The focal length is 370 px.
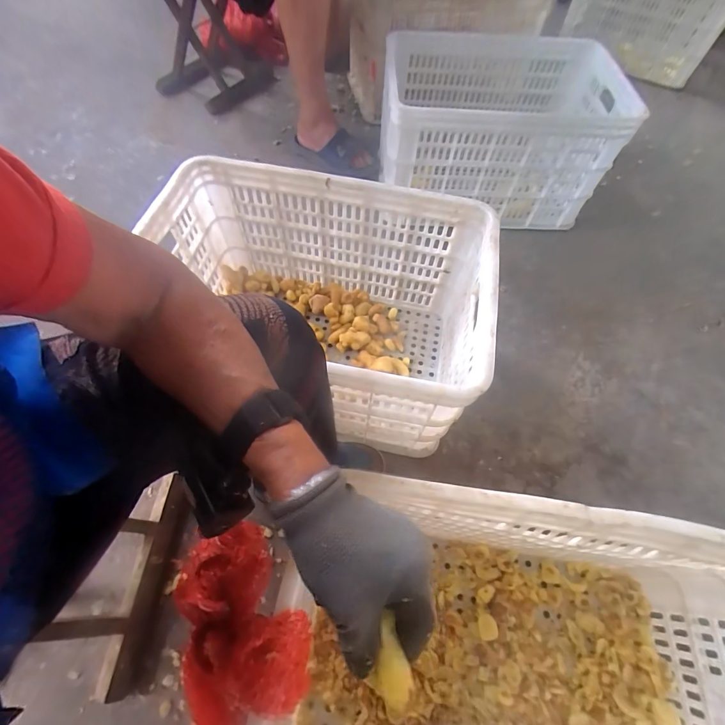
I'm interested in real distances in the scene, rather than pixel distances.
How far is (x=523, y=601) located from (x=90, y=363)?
628 millimetres

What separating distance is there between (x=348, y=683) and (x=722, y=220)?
138.0cm

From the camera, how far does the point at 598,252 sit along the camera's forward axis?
0.950m

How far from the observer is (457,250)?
0.665 metres

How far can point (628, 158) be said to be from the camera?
3.872ft

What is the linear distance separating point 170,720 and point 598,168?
1.271m

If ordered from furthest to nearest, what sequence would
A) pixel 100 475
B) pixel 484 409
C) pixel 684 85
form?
1. pixel 684 85
2. pixel 484 409
3. pixel 100 475

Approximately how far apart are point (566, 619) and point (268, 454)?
1.905ft

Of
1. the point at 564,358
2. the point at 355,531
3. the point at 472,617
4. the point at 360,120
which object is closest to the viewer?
the point at 355,531

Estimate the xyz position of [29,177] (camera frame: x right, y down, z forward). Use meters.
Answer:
(-0.168, -0.093, 0.187)

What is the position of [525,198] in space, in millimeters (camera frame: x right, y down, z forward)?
(402, -403, 914)

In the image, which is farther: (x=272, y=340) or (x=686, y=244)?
(x=686, y=244)

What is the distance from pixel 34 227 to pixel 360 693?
2.047 feet

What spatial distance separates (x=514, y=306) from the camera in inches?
33.64

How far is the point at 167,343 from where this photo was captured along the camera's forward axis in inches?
9.98

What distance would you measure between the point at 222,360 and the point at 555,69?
1214 mm

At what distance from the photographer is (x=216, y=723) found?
15.93 inches

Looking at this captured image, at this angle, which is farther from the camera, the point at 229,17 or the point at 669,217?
the point at 229,17

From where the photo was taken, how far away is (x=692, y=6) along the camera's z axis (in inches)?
55.30

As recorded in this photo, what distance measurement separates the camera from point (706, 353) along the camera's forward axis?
81.5cm

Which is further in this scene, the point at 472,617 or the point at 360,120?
the point at 360,120

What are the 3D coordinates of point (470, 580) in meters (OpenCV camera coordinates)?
(0.167, 0.337, 0.573)

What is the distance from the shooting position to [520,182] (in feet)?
2.855
